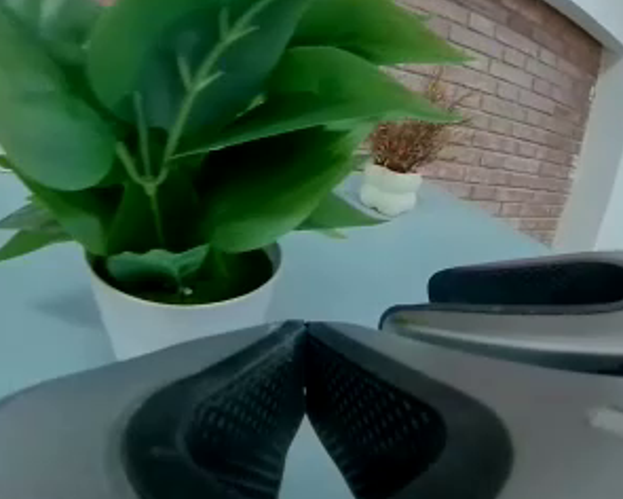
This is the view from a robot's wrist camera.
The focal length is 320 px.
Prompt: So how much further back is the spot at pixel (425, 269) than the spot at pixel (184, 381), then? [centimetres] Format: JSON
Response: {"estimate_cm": 31.9}

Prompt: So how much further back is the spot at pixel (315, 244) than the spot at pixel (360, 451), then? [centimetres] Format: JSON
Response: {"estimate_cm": 31.3}

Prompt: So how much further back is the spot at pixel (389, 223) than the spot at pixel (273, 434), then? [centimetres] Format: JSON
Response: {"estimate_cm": 41.9}

